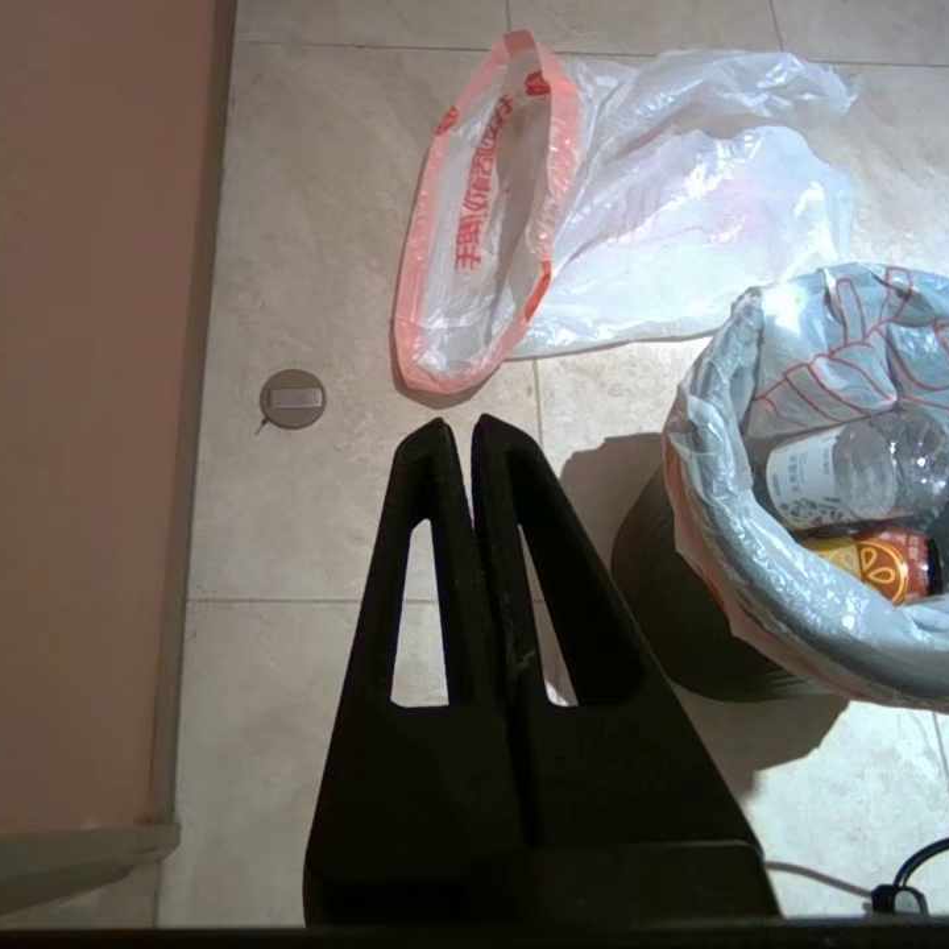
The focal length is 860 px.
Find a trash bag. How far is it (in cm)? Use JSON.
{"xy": [629, 193], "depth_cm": 83.2}
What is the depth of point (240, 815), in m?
0.630
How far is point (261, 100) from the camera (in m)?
0.915
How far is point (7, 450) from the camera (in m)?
0.391
